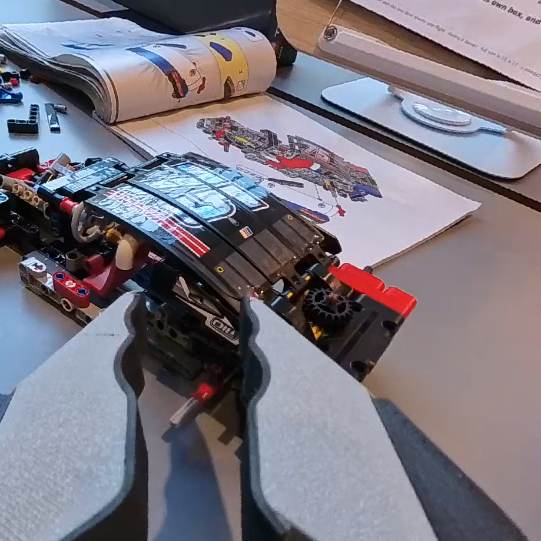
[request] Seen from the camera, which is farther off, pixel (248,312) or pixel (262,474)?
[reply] pixel (248,312)
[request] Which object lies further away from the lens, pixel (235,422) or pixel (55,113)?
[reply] Probably pixel (55,113).
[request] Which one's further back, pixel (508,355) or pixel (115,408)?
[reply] It's pixel (508,355).
